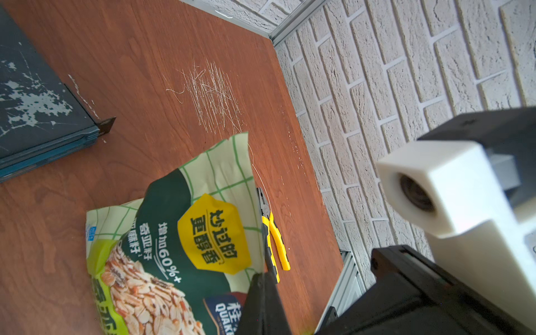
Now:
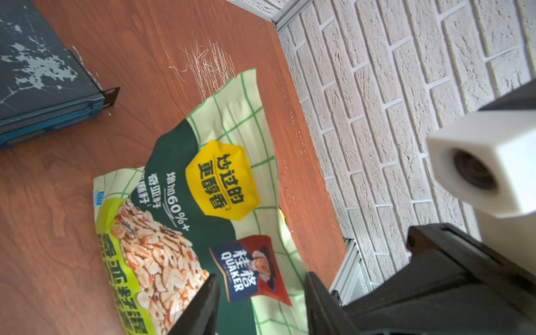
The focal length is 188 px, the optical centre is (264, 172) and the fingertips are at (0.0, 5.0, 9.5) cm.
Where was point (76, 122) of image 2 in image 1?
[70, 152]
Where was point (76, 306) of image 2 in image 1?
out of view
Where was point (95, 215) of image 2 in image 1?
[86, 251]
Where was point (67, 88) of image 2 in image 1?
[61, 123]
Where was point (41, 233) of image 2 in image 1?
[31, 271]
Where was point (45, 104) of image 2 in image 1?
[38, 142]
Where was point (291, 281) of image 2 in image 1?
out of view
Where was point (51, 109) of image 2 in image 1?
[44, 146]
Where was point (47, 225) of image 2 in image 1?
[37, 261]
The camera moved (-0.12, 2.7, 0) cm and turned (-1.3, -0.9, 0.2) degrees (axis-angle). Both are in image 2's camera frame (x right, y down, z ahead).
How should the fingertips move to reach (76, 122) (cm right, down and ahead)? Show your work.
Match in image 1: (70, 152)
Lens distortion: small
With the camera's turn undone = (70, 152) rotated by (1.3, 0.9, -0.2) degrees = (75, 149)
Disparity in y = 149 - 122 = 27 px
Pixels from centre = 149 - 172 = -23 px
Depth = (focal length * move down - pixels from centre * move ahead) / disparity = (188 * 2.7 - (-23) * 0) / 27 = (507.6 - 0) / 27 = 507.6 / 27 = 18.8 cm
Right of the camera: about -18.7 cm
Down from the camera: about -4.8 cm
Offset = (right, down, depth) - fingertips = (-18.7, -4.8, 18.8) - (0.0, 5.0, 9.5) = (-18.7, -9.8, 9.3) cm
If I closed now, would that point be between the fingertips? no
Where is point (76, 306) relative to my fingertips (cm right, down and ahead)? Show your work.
Match in image 1: out of view, so can't triangulate
Depth: about 17.6 cm
Right of the camera: about -17.6 cm
Down from the camera: about 11.7 cm
Offset = (right, down, depth) - fingertips = (-17.6, 11.7, 17.6) - (0.0, 5.0, 9.5) = (-17.6, 6.7, 8.1) cm
If I closed now, would that point be between the fingertips? no
